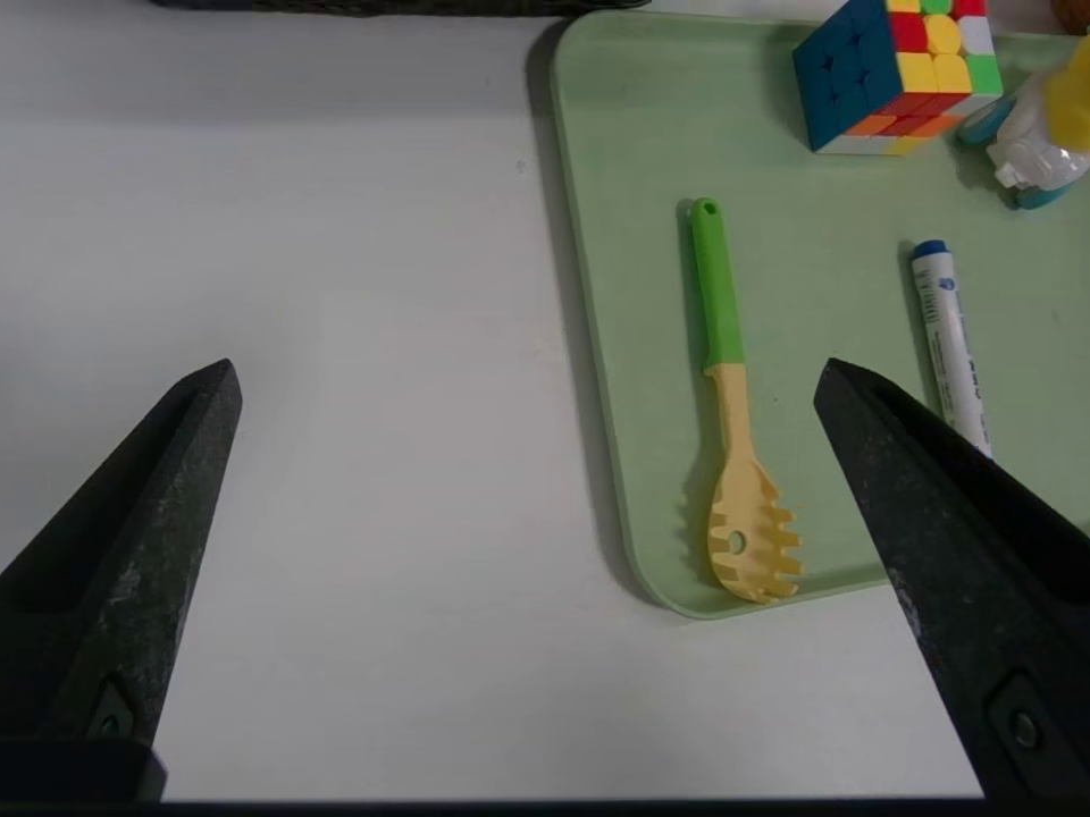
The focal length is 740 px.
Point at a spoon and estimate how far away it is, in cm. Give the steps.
Pixel: (730, 409)
Edge pixels: (727, 244), (758, 602)
Span in pixels = √((758 - 727)² + (602 - 244)²) = 359 px
True span ≈ 15.3 cm
Depth = focal length · true span / span in pixels = 740 · 15.3 / 359 = 31.5 cm
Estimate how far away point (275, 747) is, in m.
0.26
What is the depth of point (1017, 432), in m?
0.36
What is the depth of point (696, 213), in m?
0.32
